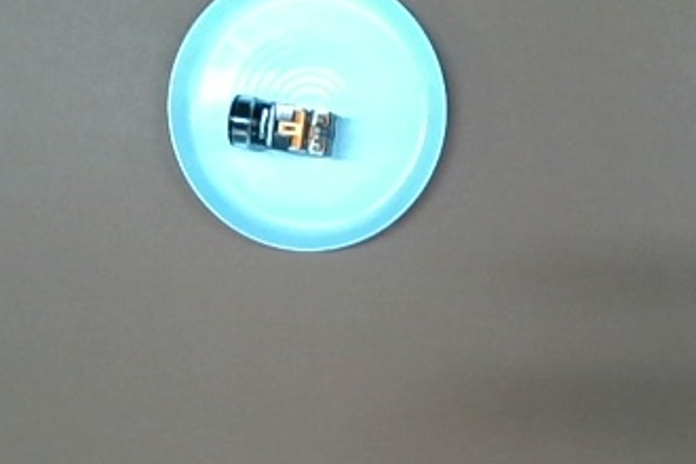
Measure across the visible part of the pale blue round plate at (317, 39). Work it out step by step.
True size ≈ 18.4 cm
Edges: (169, 108), (446, 108)
Size in pixels = 446 - 169 = 277 px
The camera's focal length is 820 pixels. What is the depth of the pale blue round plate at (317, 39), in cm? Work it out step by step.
Depth = focal length * true size / size in pixels = 820 * 18.4 / 277 = 54.5 cm
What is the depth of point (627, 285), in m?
0.572
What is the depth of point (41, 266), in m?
0.580
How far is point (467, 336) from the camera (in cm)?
58.1
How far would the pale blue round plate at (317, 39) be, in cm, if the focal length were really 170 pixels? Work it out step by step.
Depth = focal length * true size / size in pixels = 170 * 18.4 / 277 = 11.3 cm
